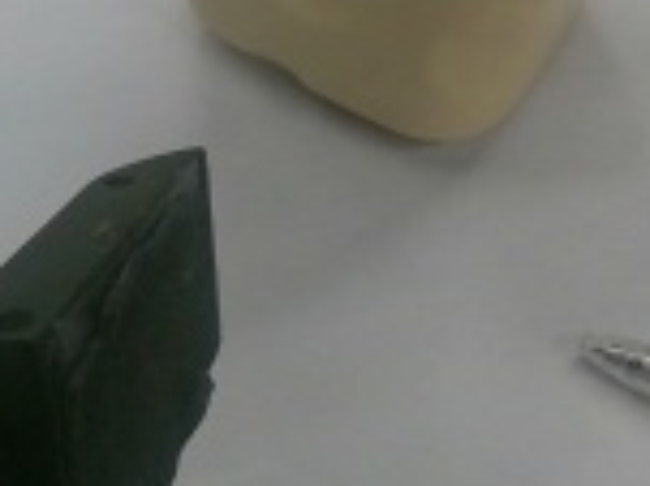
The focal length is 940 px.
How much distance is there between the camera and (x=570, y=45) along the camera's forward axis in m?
0.23

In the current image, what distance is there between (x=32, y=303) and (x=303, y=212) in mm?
129

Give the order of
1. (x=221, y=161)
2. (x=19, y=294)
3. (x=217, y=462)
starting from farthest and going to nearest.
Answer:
(x=221, y=161) > (x=217, y=462) > (x=19, y=294)

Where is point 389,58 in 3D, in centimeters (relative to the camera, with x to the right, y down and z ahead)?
(1.3, -3.6, 18.0)

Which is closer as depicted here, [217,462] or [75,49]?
[217,462]

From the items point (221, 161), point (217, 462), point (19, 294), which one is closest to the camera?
point (19, 294)

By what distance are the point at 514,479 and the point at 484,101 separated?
2.93 inches

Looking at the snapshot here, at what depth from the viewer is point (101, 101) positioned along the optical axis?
213mm

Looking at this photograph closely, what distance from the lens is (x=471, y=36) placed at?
0.553 feet

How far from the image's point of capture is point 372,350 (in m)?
0.18

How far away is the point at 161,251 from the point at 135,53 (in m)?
0.14

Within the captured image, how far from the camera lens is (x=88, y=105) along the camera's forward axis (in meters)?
0.21

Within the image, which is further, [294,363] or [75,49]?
[75,49]

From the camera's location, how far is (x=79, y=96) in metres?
0.21

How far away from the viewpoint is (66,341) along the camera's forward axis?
0.07 meters

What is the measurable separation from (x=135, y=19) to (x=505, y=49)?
0.312 feet

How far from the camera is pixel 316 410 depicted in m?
0.18

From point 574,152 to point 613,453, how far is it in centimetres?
7.0

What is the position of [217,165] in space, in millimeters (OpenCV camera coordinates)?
(-22, -17, 205)

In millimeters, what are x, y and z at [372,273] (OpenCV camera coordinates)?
(10, 6, 193)

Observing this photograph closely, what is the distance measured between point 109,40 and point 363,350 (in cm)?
9.7

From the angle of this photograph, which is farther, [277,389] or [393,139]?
[393,139]

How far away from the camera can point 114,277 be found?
3.06 inches
